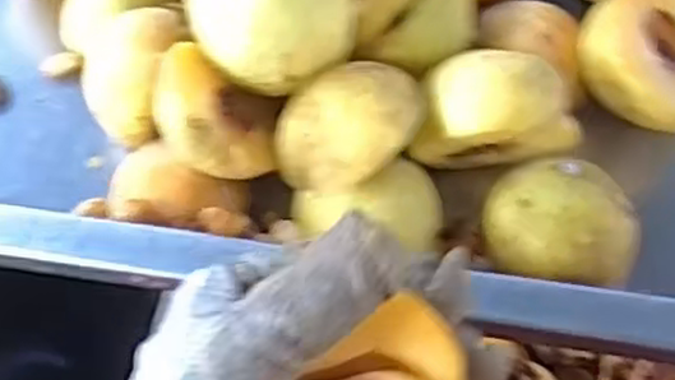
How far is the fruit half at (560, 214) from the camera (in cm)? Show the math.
Opposite edges: (480, 223), (640, 223)
True size: about 6.9 cm
Size in the image = 640 - 480 = 160 px
Focal length: about 910 px
Depth = focal length * true size / size in the image = 910 * 6.9 / 160 = 39.2 cm
